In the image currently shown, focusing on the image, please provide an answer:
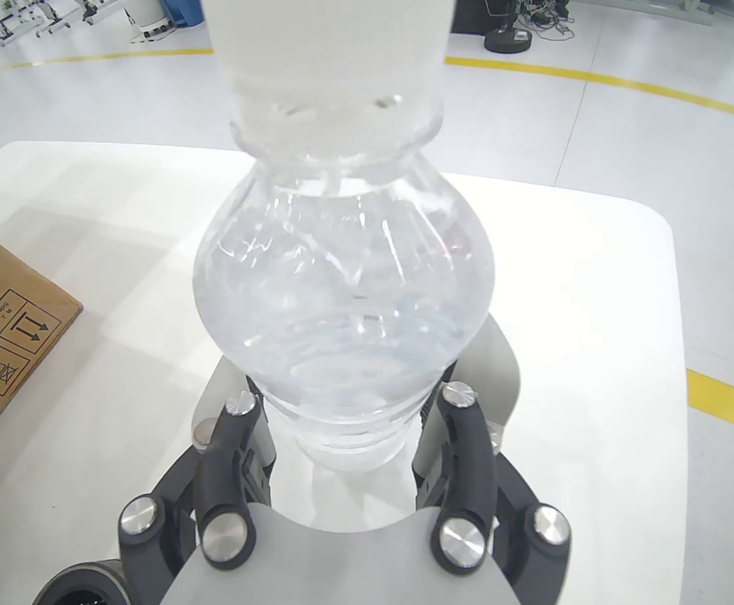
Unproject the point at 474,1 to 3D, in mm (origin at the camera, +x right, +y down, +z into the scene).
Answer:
(622, -1720, 1797)

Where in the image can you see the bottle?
(345, 286)

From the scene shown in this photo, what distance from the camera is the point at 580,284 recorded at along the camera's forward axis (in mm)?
218

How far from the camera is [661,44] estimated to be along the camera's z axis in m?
1.714

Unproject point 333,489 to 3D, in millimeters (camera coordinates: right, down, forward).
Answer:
(-19, 104, 171)

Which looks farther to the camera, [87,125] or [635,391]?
[87,125]

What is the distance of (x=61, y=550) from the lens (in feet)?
0.531

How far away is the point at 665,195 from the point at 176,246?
146.5 cm

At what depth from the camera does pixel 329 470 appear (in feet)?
0.577

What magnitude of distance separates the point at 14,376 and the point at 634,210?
49.1cm

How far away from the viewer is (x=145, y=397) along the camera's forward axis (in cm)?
20.8

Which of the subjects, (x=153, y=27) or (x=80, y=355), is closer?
(x=80, y=355)

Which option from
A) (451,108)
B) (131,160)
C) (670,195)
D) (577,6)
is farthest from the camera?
(577,6)

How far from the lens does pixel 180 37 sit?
2.387m

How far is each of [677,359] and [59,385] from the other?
416 mm

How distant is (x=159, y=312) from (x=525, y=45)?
232.2cm

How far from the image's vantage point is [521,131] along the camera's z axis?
1367 millimetres

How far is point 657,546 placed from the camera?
14.0cm
